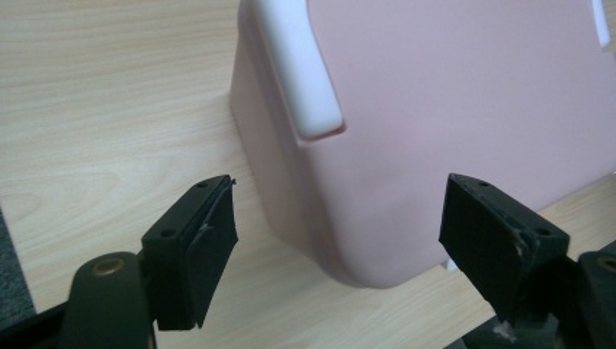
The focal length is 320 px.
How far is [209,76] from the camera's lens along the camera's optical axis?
10.43 inches

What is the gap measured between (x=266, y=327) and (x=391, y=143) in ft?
0.653

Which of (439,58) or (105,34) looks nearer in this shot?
(439,58)

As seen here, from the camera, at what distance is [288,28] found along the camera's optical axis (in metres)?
0.128

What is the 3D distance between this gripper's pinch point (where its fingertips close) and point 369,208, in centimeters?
3.1

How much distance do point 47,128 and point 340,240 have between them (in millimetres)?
230

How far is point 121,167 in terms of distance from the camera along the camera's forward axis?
0.239 meters

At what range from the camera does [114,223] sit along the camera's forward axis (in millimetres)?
235

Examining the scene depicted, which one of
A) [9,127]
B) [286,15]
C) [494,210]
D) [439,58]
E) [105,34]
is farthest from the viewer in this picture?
[105,34]

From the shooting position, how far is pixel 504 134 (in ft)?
0.551

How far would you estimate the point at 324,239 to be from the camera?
5.69 inches

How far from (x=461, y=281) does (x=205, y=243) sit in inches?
12.87

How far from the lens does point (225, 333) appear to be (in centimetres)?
25.2

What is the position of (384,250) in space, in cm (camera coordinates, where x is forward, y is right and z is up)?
(14.0, 3.4, -3.4)

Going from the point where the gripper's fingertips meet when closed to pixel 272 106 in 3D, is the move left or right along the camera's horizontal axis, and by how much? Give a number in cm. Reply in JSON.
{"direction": "left", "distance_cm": 2.6}

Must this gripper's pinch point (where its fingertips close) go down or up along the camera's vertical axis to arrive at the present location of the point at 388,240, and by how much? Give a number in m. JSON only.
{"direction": "down", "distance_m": 0.022}

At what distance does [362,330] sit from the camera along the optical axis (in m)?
0.289

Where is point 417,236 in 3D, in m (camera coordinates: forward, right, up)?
(0.146, 0.051, -0.028)

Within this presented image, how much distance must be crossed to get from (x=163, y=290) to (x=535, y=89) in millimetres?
206

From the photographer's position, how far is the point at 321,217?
14.0 centimetres

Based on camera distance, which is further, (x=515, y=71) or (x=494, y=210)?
(x=515, y=71)

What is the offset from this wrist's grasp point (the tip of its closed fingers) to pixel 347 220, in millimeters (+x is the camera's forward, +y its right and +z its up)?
(22, 8, -12)

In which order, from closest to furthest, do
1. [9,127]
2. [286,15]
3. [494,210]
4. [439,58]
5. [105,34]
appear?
[494,210] < [286,15] < [439,58] < [9,127] < [105,34]

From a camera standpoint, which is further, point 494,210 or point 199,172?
point 199,172

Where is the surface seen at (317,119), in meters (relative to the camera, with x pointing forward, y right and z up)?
(0.130, 0.004, 0.023)

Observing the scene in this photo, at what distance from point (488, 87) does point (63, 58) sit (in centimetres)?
28.8

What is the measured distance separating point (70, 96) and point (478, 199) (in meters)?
0.275
